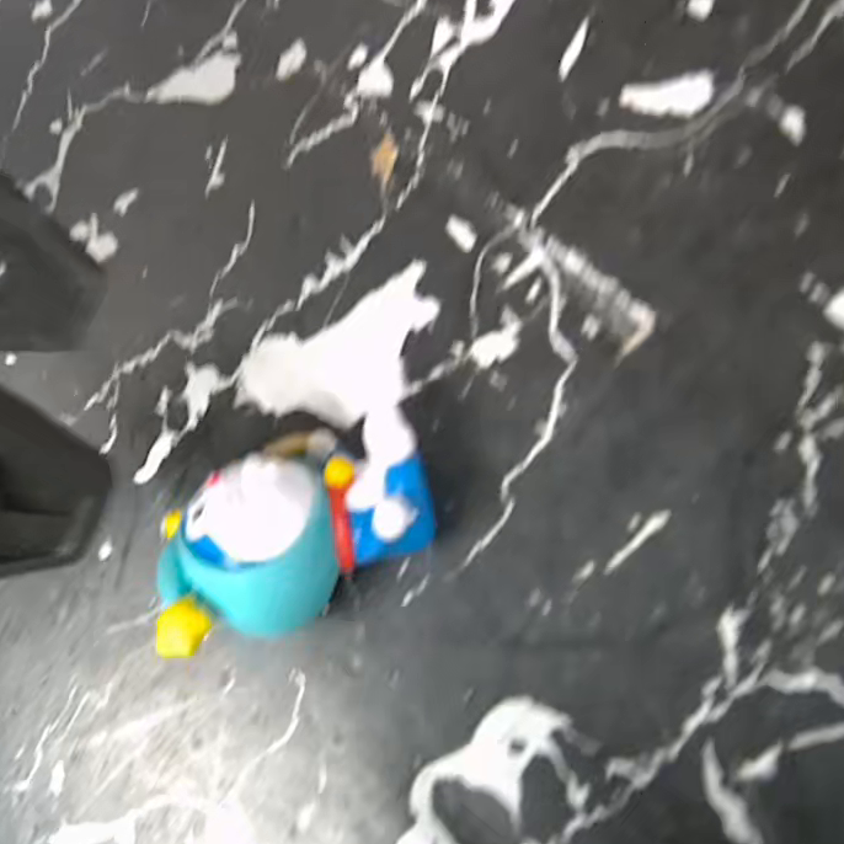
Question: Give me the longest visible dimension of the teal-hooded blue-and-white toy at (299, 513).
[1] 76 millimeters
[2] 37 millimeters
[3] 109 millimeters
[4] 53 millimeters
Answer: [4]

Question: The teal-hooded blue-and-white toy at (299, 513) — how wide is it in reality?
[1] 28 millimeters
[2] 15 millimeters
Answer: [1]

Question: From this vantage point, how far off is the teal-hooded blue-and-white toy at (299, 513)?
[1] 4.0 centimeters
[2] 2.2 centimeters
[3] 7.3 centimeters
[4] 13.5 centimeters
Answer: [4]

